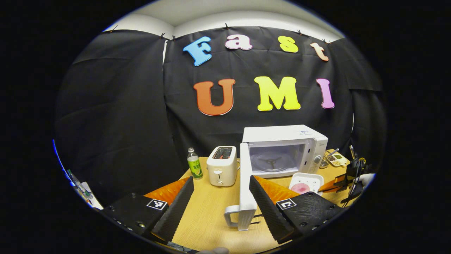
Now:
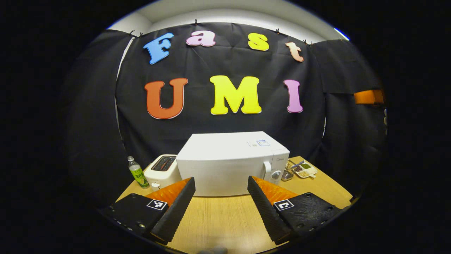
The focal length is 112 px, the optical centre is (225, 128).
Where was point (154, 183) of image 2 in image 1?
[216, 170]
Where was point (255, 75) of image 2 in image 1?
[292, 75]
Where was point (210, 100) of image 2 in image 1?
[256, 98]
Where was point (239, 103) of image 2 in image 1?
[281, 100]
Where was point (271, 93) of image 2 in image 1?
[307, 91]
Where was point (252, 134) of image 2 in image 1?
[296, 126]
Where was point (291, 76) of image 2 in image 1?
[321, 75]
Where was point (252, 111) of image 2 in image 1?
[292, 107]
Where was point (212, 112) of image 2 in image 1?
[259, 109]
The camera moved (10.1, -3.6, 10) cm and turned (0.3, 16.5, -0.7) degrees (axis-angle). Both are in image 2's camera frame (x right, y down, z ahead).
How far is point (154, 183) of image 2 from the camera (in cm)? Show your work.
In image 1: (216, 170)
Lens distortion: too large to triangulate
Depth by eye ≈ 30.1 cm
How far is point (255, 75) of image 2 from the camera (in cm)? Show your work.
In image 1: (292, 75)
Lens distortion: too large to triangulate
Depth by eye ≈ 69.2 cm
